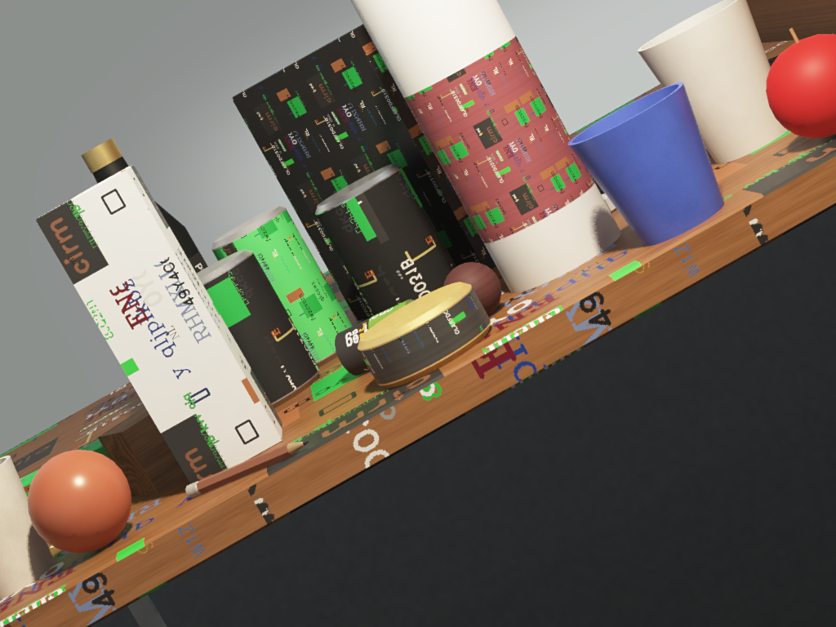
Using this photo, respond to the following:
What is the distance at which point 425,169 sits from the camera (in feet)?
4.832

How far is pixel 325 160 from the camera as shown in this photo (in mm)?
1537

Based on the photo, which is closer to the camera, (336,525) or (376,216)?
(376,216)

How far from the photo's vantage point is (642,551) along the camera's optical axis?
354.2 centimetres

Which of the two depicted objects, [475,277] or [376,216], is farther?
[376,216]

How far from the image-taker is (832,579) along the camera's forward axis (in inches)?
116.67

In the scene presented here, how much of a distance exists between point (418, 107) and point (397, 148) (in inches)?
6.98

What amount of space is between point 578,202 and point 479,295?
96 mm

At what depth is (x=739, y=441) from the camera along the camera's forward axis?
12.661ft

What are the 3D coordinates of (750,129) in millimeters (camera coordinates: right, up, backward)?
(236, 131, -1360)

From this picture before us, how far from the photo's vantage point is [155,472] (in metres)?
1.330

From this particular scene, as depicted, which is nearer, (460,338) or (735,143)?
(460,338)

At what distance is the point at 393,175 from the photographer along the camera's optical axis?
1429 mm

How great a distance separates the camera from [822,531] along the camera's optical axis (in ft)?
10.405

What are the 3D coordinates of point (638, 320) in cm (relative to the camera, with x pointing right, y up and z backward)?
(61.8, -1.9, -537.0)

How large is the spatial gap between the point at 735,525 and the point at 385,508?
1.598 meters

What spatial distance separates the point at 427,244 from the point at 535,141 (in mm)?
172
